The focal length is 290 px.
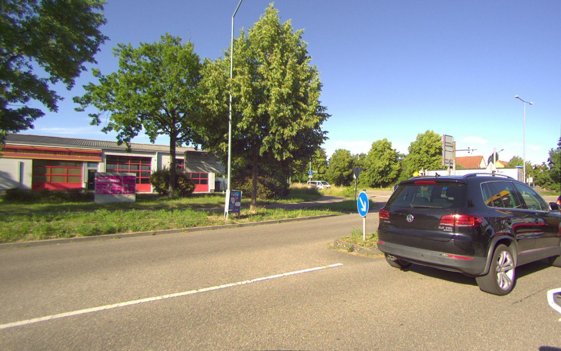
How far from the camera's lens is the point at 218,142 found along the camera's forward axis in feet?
39.8

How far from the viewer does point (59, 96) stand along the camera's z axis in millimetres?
9721

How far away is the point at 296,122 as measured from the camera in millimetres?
12184

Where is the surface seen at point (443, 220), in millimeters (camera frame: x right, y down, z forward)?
(2230, 571, 3999)

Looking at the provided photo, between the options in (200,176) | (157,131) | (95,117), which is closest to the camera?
(95,117)

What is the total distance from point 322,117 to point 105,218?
373 inches

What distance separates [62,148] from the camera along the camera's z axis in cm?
2517

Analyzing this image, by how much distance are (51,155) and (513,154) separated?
75.4m

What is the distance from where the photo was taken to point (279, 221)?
39.1 ft

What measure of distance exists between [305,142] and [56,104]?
9752 millimetres

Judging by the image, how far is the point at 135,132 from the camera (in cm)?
2095

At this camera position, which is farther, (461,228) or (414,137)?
(414,137)

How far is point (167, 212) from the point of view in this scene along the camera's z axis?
37.1 feet

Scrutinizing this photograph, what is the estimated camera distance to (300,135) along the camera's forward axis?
1434cm

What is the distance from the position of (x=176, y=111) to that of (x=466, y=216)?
60.7ft

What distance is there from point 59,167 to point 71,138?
5.30 metres

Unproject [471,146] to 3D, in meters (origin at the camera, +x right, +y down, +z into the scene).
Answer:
(23.68, -3.72, 36.13)

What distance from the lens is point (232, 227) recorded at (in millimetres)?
10261

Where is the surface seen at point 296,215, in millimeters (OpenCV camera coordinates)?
(640, 1662, 13167)

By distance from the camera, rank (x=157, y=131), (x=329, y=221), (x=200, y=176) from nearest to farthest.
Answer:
(x=329, y=221)
(x=157, y=131)
(x=200, y=176)

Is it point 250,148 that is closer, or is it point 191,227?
point 191,227

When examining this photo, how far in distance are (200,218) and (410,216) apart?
8.27m

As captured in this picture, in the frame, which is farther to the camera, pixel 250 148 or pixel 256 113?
pixel 250 148
